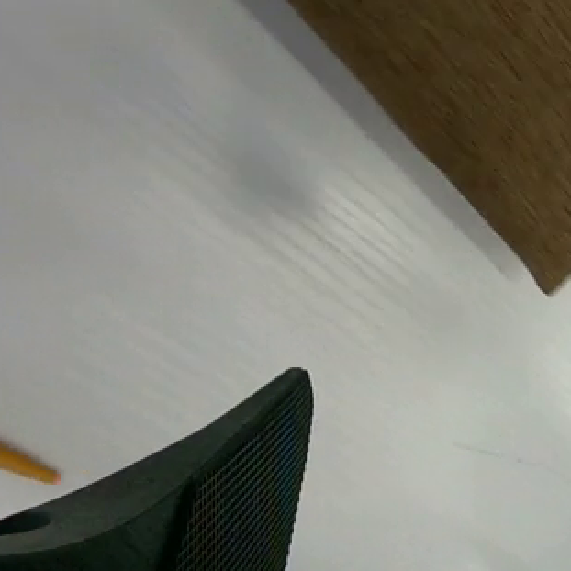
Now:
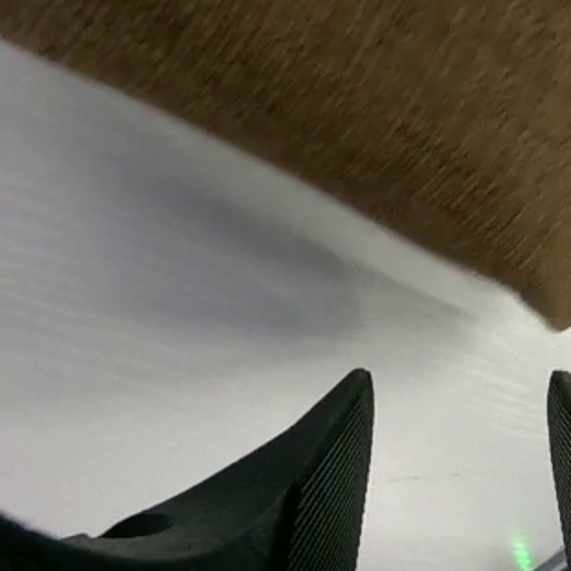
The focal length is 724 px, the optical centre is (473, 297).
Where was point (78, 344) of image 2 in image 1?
[278, 219]
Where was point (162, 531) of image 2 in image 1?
on the gripper
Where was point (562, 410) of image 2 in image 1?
on the gripper
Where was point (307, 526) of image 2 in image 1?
on the gripper
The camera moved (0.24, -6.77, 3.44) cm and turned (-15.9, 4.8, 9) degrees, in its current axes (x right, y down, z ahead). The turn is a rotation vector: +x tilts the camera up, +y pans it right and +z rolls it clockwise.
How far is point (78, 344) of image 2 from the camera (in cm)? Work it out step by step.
Match in image 1: (278, 219)
Lens distortion: small
Without the rotation = (278, 219) rotated by (15.9, -4.8, -9) degrees = (168, 40)
Disparity in y = 40 - 344 = -304 px
Pixels from centre = 40 - 297 = -257 px
Depth = (focal length × move down - pixels from centre × move ahead) / disparity = (724 × (-6.77) - (-257) × 3.44) / (-304) = (-4901.48 - (-884.08)) / (-304) = -4017.4 / (-304) = 13.2 cm
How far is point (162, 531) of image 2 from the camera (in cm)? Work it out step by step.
Match in image 1: it moves with the camera, so can't triangulate
Depth ≈ 6.8 cm
